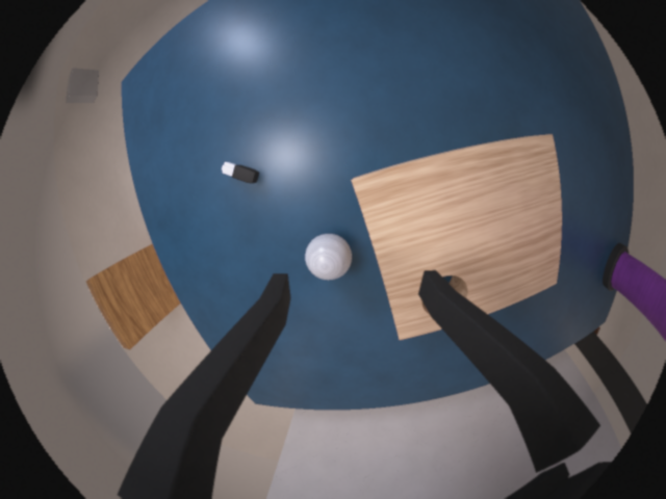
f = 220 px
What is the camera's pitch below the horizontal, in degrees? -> 67
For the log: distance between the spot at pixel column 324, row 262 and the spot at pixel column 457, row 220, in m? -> 0.114
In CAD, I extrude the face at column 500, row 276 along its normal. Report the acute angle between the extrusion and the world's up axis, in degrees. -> 0
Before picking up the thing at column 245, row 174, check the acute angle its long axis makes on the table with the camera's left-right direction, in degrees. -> 21
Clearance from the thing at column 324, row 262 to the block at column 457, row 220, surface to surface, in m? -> 0.022
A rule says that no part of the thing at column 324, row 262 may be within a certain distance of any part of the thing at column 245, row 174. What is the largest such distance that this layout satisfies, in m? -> 0.082
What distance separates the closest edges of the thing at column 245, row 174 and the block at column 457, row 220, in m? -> 0.094
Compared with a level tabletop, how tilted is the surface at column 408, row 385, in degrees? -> 0
